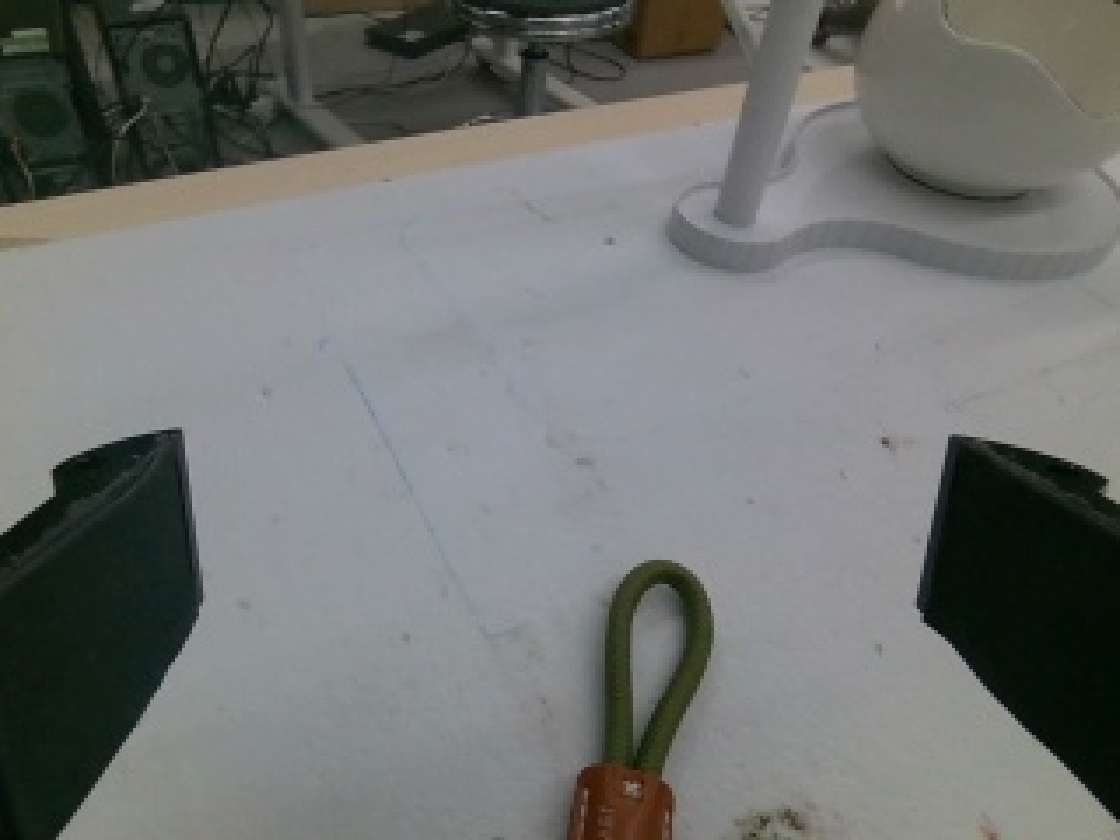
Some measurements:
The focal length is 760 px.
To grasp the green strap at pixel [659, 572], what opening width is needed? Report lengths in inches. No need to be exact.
Around 1 inch, I'd say.
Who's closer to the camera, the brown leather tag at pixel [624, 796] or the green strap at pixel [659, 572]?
The brown leather tag, I think.
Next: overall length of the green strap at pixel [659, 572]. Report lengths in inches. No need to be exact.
Looks like 2 inches.
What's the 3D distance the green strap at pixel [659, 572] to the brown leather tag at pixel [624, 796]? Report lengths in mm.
About 67 millimetres.
